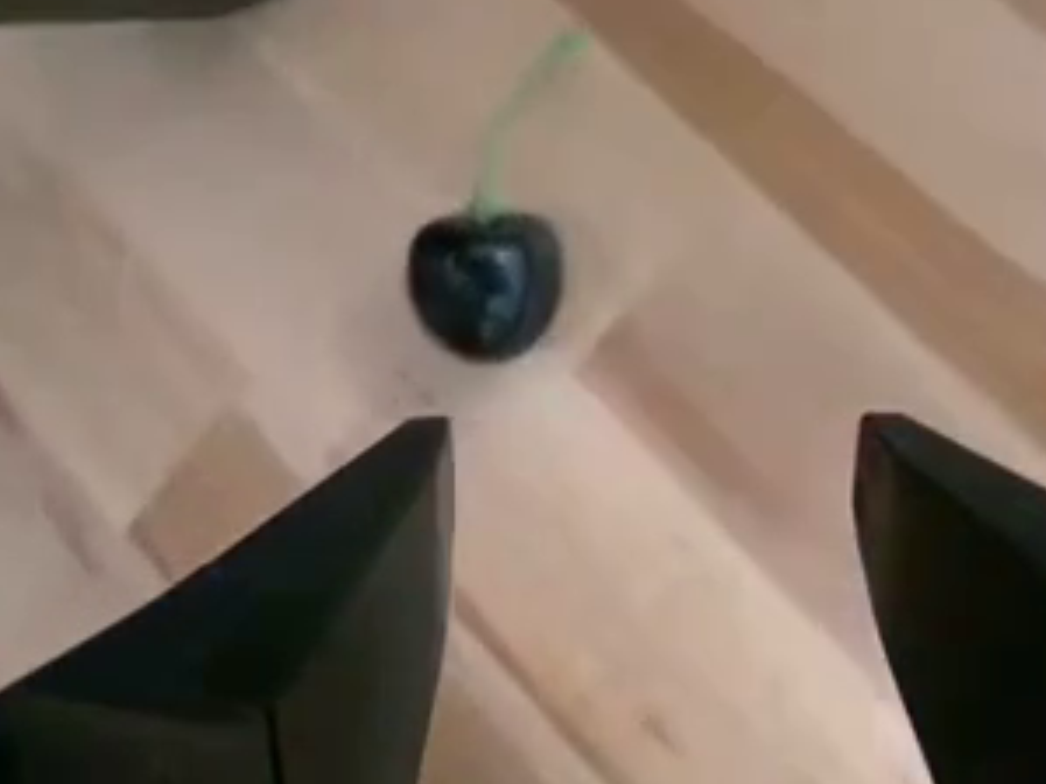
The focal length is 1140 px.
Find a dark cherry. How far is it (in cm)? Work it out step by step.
Location: (488, 253)
Endpoints: (411, 287), (561, 287)
Span in pixels = 561 - 411 = 150 px
Real span ~ 2.4 cm
Distance = focal length * real span / span in pixels = 1140 * 2.4 / 150 = 18.2 cm
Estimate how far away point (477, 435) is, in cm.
19.8
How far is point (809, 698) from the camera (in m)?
0.179
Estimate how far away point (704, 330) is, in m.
0.184
